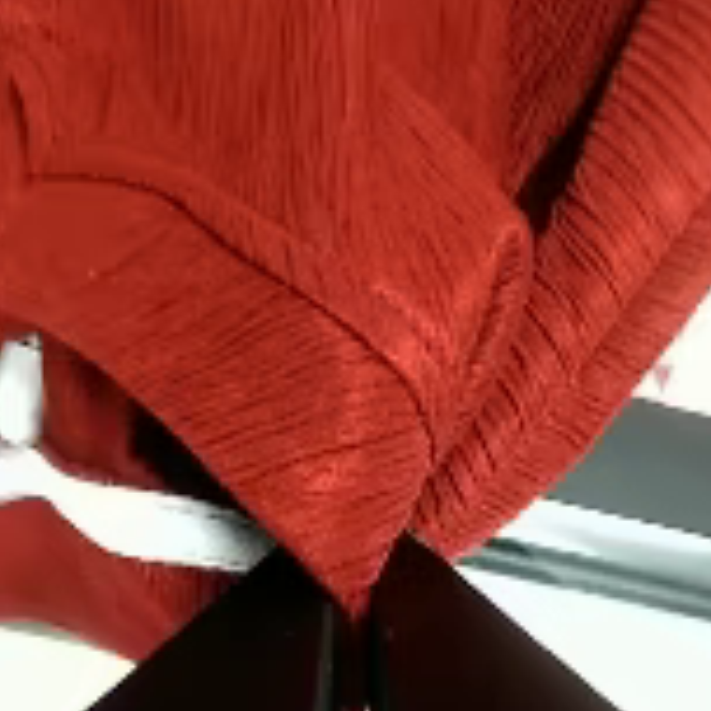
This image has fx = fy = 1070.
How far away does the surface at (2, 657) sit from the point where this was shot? It's about 0.314m away.
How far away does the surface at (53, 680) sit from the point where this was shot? It's about 0.314m away.
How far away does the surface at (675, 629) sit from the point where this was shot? It's about 0.312m away.
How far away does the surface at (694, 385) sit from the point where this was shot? It's about 0.299m away.
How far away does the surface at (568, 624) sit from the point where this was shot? It's about 0.312m away.
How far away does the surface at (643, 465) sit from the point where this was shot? It's about 0.303m away.
